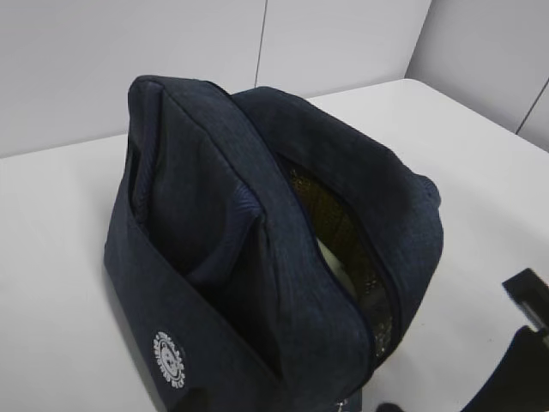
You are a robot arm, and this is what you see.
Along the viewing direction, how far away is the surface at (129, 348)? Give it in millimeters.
Roughly 154 mm
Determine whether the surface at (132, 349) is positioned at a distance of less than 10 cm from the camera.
Nope
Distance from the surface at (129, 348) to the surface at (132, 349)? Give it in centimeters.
Roughly 0.1 cm
